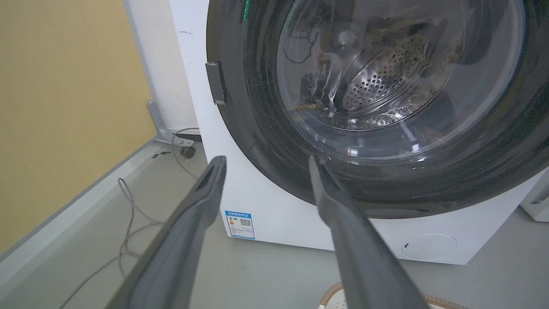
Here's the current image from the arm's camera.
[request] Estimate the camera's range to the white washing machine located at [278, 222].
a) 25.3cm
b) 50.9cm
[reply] b
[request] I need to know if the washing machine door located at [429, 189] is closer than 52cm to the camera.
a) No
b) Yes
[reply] b
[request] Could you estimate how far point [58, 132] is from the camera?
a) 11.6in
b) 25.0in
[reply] b
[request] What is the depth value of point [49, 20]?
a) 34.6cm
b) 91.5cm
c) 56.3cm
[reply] c
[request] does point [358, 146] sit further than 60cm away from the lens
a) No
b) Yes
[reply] a
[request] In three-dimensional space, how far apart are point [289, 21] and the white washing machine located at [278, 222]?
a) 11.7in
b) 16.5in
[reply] b
